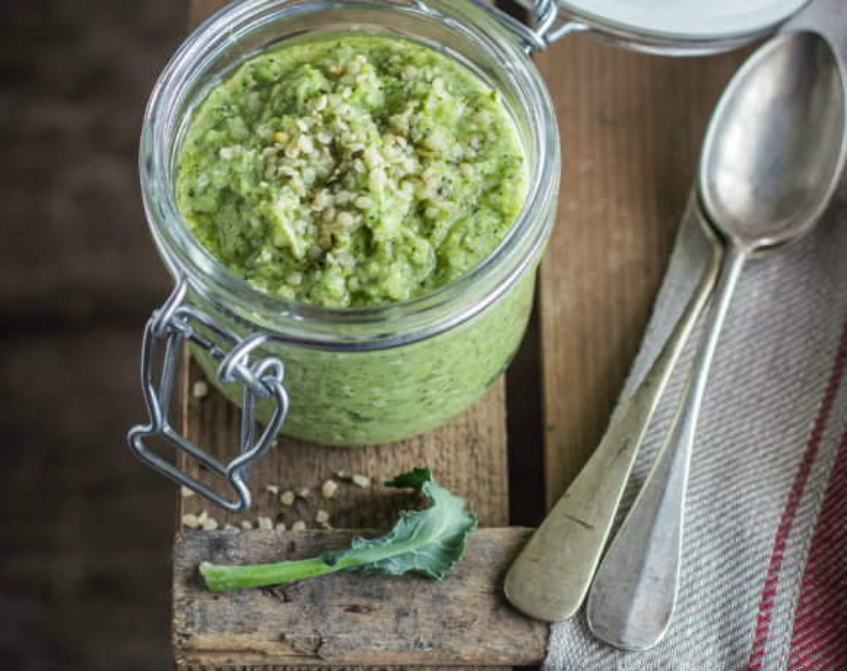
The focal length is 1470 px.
Tell me the distance between the metal clasp on jar at x=228, y=372 and the second metal spoon at x=749, y=216. Give it in cm.
17.4 centimetres
Set the gripper width for the metal clasp on jar at x=228, y=372: how wide is it (cm)?
3.5 centimetres
Find the true width of the green broccoli cream at x=361, y=218. Give it in cm.
7.5 centimetres
